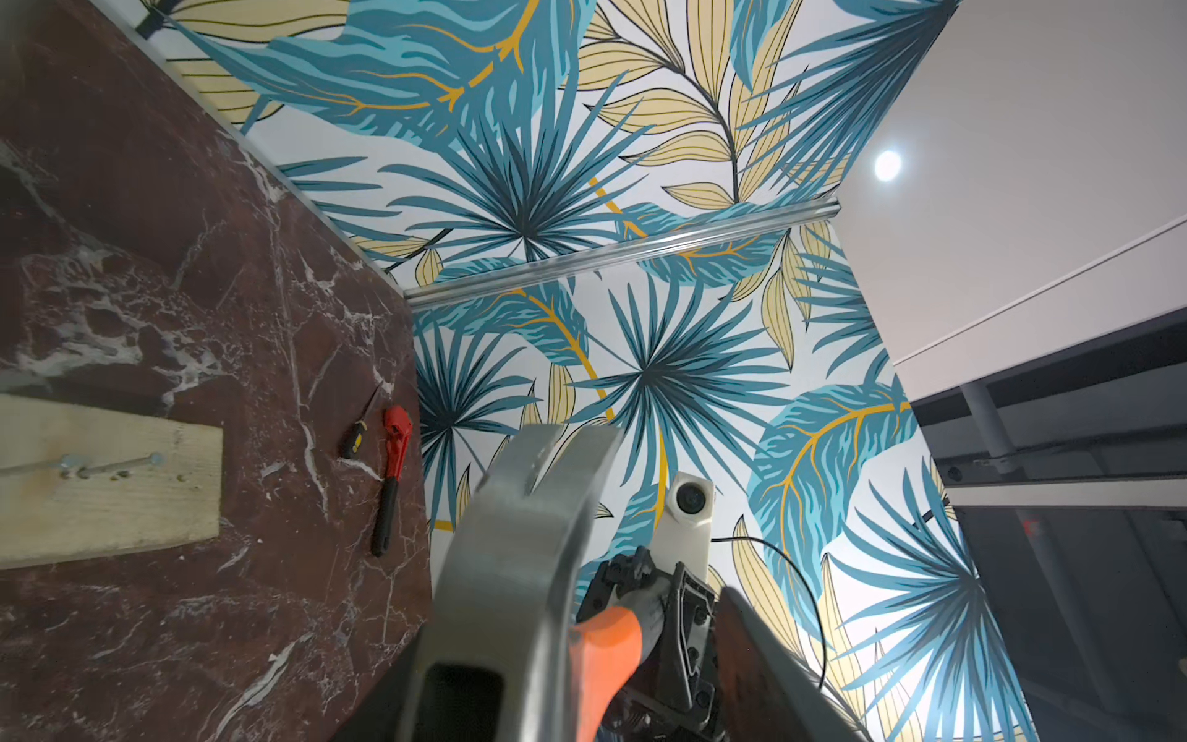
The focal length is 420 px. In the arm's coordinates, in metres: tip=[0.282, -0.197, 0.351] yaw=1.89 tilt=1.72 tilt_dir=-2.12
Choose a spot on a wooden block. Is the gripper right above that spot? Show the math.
Wooden block: pixel (138, 519)
Where the gripper would land: left of the picture
Offset right in the picture ≈ -0.069 m, after correcting for the viewing angle (in raw pixels, the point is right of the landing spot)
Offset up in the picture ≈ 0.177 m
Picture right, in the arm's axes = (cos(yaw), sin(yaw)) = (cos(1.89), sin(1.89)) = (-0.314, 0.949)
Picture up, in the arm's axes = (-sin(yaw), cos(yaw)) = (-0.949, -0.314)
Move = offset right · picture right + offset up · picture up = -0.069 · (-0.314, 0.949) + 0.177 · (-0.949, -0.314) = (-0.146, -0.121) m
Goal = tip + move = (0.282, -0.197) + (-0.146, -0.121) = (0.136, -0.318) m
Distance to move = √((-0.146)² + (-0.121)²) = 0.190 m
Lined up (within 0.02 m)? 0.190 ≥ 0.02, so no
